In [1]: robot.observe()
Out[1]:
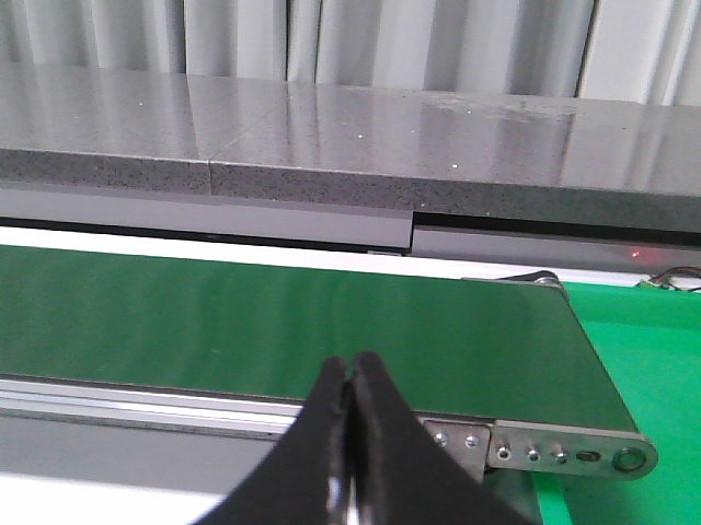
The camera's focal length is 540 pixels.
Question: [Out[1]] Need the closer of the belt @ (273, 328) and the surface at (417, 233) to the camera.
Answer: the belt @ (273, 328)

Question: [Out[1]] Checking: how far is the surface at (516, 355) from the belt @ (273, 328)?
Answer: 15.1 cm

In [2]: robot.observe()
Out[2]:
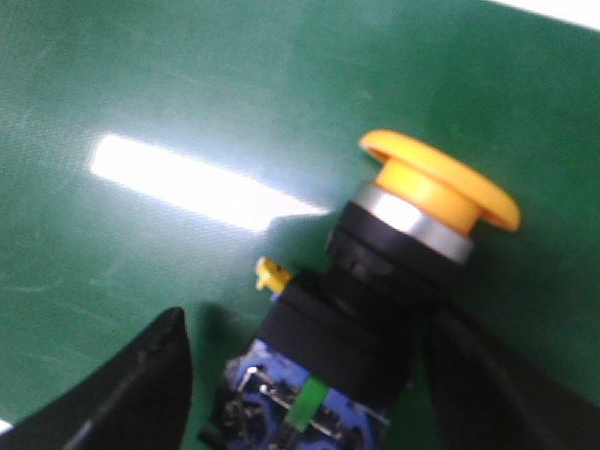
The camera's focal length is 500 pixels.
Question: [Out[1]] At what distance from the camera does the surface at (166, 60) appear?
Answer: 111.6 cm

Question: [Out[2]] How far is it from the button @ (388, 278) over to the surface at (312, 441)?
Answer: 3.7 cm

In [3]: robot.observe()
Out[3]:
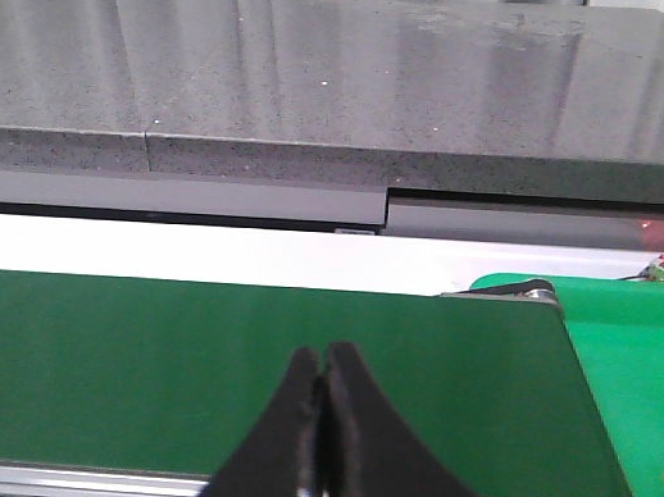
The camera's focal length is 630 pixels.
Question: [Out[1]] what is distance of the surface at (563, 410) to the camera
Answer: 28.7 cm

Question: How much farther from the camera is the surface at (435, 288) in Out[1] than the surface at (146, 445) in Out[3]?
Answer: 8.2 cm

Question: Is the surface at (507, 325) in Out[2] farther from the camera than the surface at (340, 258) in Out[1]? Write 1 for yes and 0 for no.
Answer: 0

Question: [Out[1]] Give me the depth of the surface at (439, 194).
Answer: 56.6 cm

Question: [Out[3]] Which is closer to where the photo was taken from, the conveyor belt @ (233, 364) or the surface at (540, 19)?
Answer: the conveyor belt @ (233, 364)

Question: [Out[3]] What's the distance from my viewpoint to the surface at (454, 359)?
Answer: 37.4 cm

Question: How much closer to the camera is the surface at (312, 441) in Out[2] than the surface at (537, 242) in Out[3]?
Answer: 51.0 cm

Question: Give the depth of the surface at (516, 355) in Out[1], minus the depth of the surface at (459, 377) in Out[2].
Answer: 23.6 cm

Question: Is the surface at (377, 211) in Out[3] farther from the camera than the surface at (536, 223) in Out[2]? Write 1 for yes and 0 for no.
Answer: 1

